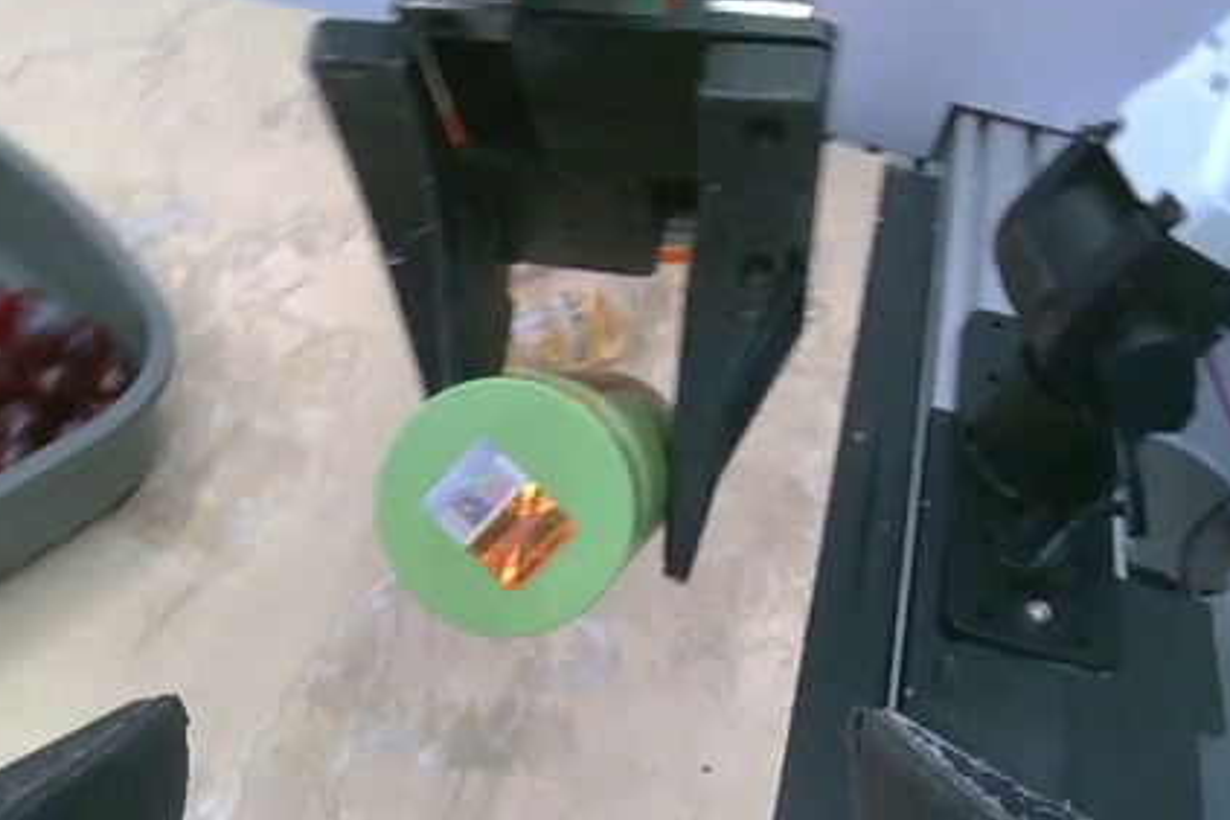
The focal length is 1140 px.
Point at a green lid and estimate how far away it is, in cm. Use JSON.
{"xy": [489, 443], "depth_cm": 21.1}
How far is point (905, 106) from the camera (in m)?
0.695
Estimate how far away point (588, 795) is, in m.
0.395
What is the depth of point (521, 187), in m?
0.264
